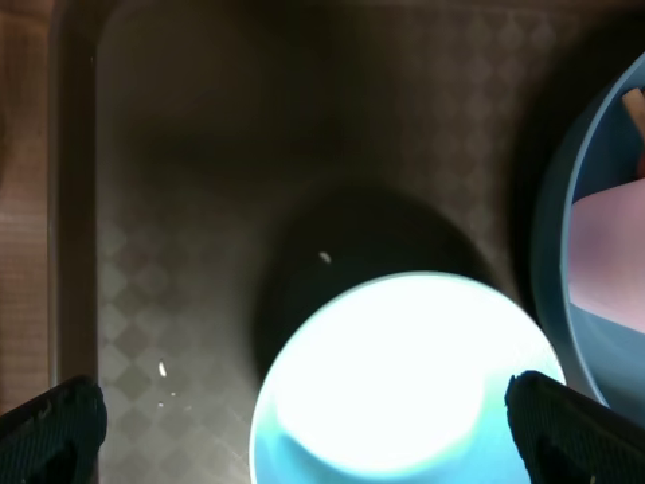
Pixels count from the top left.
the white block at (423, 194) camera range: Not in this picture
bowl (x, y): (409, 383)
